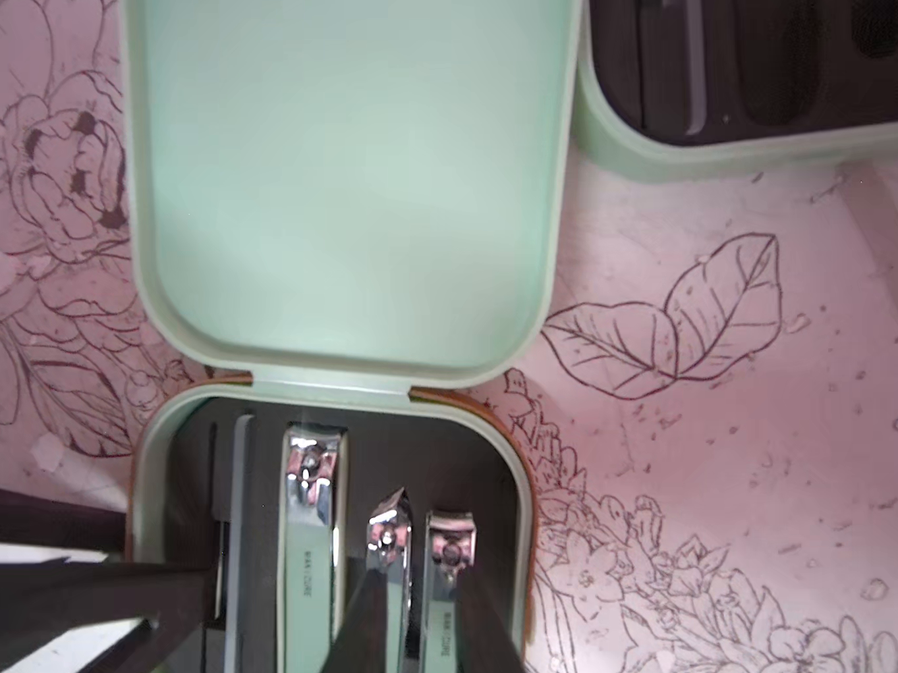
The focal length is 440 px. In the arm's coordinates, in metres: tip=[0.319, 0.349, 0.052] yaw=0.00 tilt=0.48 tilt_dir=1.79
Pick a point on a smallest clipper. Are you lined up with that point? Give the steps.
Smallest clipper: pixel (449, 537)
Spot straight below the gripper: (432, 546)
Gap right in the image ≈ 0.004 m
Gap up in the image ≈ 0.002 m
Image right, in the arm's axes = (cos(yaw), sin(yaw)) = (cos(0.00), sin(0.00)) = (1.000, 0.000)
Image up, in the arm's axes = (-sin(yaw), cos(yaw)) = (0.000, 1.000)
Move = gap right × image right + gap up × image up = 0.004 × (1.000, 0.000) + 0.002 × (0.000, 1.000) = (0.004, 0.002) m
Target = tip + move = (0.319, 0.349) + (0.004, 0.002) = (0.323, 0.351) m
Length of the move = √(0.004² + 0.002²) = 0.004 m
Lined up (within 0.02 m)? 0.004 < 0.02, so yes
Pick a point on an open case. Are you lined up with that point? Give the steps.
Open case: pixel (346, 161)
Spot straight below the gripper: (432, 546)
Gap right in the image ≈ -0.021 m
Gap up in the image ≈ 0.092 m
Image right, in the arm's axes = (cos(yaw), sin(yaw)) = (cos(0.00), sin(0.00)) = (1.000, 0.000)
Image up, in the arm's axes = (-sin(yaw), cos(yaw)) = (0.000, 1.000)
Move = gap right × image right + gap up × image up = -0.021 × (1.000, 0.000) + 0.092 × (0.000, 1.000) = (-0.021, 0.092) m
Target = tip + move = (0.319, 0.349) + (-0.021, 0.092) = (0.298, 0.441) m
Length of the move = √((-0.021)² + 0.092²) = 0.094 m
Lined up (within 0.02 m)? 0.094 ≥ 0.02, so no
